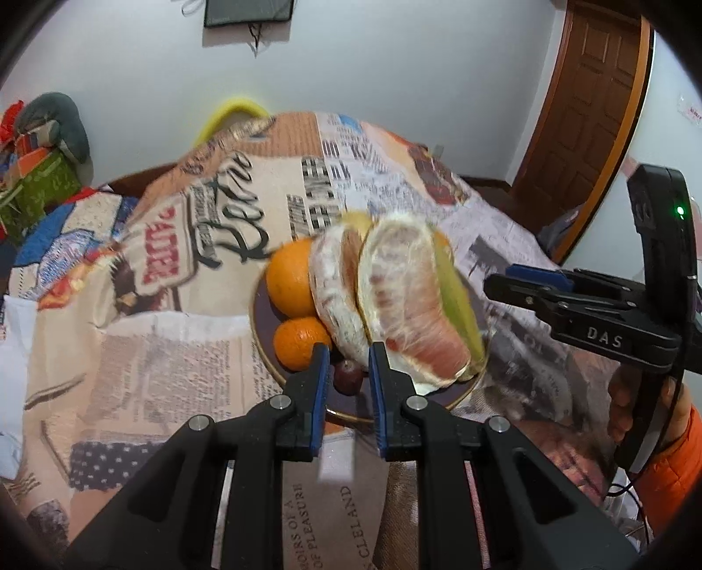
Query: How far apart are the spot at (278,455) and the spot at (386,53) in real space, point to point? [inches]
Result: 63.1 inches
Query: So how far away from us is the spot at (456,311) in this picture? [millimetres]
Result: 165 millimetres
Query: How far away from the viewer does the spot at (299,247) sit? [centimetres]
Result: 19.0 centimetres
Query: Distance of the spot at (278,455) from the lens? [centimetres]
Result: 6.3 centimetres
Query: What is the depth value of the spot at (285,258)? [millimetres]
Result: 185 millimetres
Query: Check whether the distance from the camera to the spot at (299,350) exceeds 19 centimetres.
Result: no
